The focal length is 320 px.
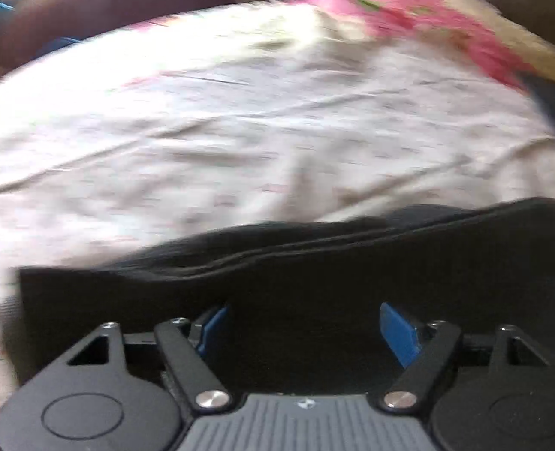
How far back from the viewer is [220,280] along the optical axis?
147 millimetres

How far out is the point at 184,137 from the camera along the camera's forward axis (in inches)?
13.38

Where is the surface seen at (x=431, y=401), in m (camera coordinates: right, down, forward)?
(0.034, 0.040, 0.058)

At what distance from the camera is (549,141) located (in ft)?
1.05

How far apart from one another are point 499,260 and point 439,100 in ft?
1.10

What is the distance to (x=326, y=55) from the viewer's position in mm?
506

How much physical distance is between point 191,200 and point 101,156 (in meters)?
0.16

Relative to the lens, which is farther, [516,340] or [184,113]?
[184,113]

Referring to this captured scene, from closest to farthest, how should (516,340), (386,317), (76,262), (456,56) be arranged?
1. (516,340)
2. (386,317)
3. (76,262)
4. (456,56)

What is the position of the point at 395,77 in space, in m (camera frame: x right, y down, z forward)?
(0.189, -0.245, 0.458)

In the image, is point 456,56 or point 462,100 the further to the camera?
point 456,56

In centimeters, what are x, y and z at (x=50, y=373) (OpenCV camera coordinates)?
(-5.8, 3.6, 5.9)

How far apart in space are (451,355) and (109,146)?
39.5 centimetres

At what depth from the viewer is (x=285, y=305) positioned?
15.1 centimetres

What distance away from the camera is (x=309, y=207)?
26.0 cm

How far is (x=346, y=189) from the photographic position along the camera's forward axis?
270 millimetres

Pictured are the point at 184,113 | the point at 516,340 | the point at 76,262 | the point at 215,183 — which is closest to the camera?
the point at 516,340

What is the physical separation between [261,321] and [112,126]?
1.183ft

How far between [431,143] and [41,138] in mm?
548

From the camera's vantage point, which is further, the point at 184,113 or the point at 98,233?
the point at 184,113

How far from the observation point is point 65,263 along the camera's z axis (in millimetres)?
230

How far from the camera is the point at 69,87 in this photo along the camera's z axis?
52.0cm

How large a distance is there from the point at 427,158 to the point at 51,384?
0.34 metres
